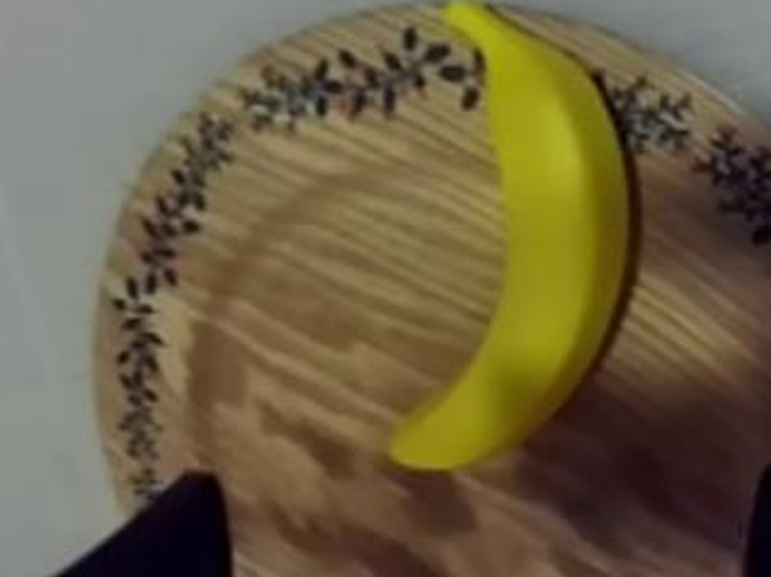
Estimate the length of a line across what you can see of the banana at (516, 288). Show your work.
Actual size ≈ 12.6 cm
Edges: (496, 451), (547, 45)
Size in the image = sqrt((547 - 496)^2 + (451 - 45)^2) = 409 px
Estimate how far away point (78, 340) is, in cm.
40.1
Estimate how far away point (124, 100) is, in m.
0.360
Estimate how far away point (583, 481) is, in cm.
29.7
